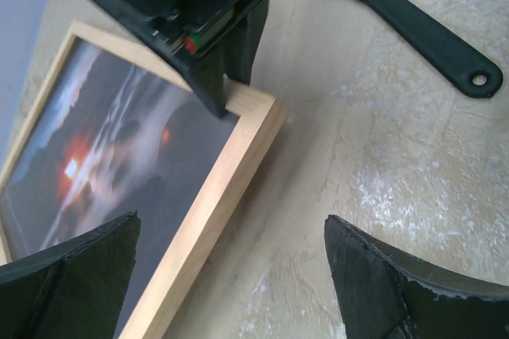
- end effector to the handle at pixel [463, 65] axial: 11.2 cm
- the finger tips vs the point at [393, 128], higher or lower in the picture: lower
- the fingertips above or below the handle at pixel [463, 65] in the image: below
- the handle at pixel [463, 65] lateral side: right
